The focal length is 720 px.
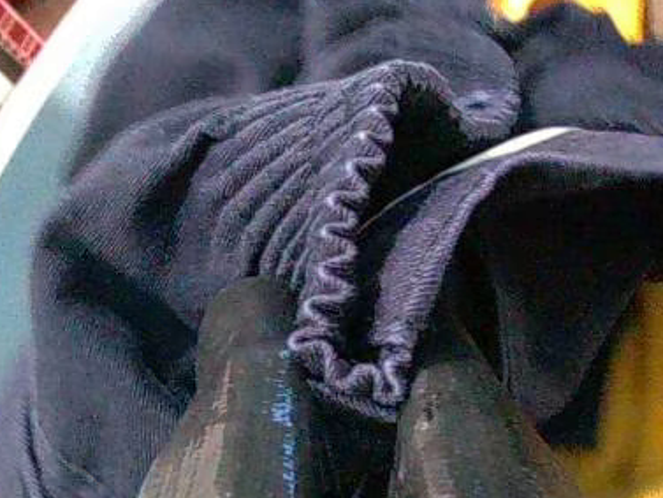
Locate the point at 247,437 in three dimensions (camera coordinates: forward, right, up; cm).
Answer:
(6.2, -0.8, -1.7)

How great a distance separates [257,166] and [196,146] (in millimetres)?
14

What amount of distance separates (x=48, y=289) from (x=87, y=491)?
0.04 metres

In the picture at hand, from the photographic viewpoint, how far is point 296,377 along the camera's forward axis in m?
0.07

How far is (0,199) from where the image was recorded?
337 mm

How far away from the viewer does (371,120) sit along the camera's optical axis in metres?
0.09

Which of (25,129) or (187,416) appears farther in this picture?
(25,129)

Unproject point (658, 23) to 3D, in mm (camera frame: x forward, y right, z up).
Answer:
(313, 138, 95)

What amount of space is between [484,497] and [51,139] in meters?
0.35

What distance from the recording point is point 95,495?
0.12 metres

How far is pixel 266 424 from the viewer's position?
0.207 ft

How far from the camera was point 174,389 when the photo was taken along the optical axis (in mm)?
116

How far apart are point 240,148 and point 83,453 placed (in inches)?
2.34

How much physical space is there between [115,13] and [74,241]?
0.34 metres

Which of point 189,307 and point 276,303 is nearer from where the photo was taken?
point 276,303

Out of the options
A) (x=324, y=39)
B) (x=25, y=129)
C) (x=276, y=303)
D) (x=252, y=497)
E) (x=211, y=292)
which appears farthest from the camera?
(x=25, y=129)

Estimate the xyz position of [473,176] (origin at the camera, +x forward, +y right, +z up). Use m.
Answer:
(0.084, 0.016, 0.008)

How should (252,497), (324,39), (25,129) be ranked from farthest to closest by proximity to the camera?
(25,129) > (324,39) > (252,497)

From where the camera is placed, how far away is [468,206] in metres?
0.08

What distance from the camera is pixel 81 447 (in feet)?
0.40

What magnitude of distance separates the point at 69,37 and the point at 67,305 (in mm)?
318

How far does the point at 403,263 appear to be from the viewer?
7.8 cm
